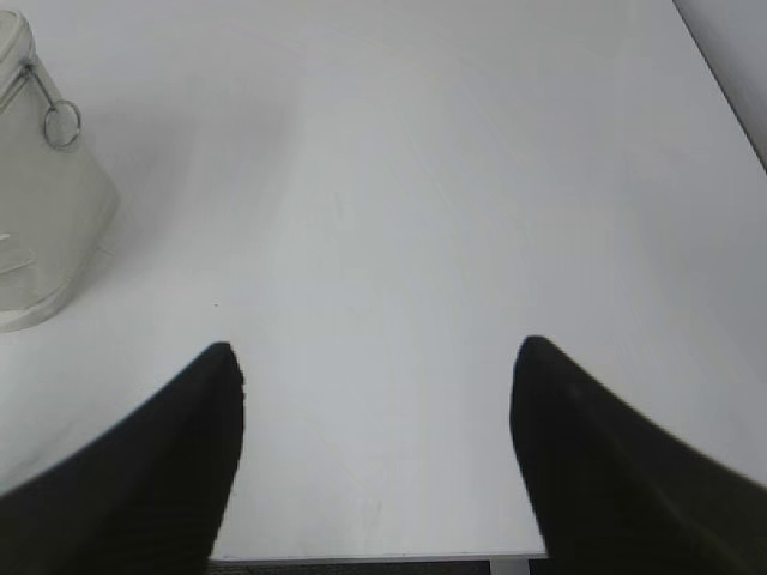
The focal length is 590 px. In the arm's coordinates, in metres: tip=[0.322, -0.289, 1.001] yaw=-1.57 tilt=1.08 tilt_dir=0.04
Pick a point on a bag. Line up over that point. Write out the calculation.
Bag: at (42, 229)
Spot straight below the gripper: below the image
Error right in the image ≈ -0.206 m
Error up in the image ≈ 0.182 m
Image right, in the arm's axes = (cos(yaw), sin(yaw)) = (cos(-1.57), sin(-1.57)) = (0.001, -1.000)
Image up, in the arm's axes = (-sin(yaw), cos(yaw)) = (1.000, 0.001)
Move = error right × image right + error up × image up = -0.206 × (0.001, -1.000) + 0.182 × (1.000, 0.001) = (0.182, 0.206) m
New position = tip + move = (0.322, -0.289) + (0.182, 0.206) = (0.504, -0.083) m
Length of the move = √(0.182² + 0.206²) = 0.275 m
Lined up before the move (within 0.02 m)? 0.275 ≥ 0.02, so no
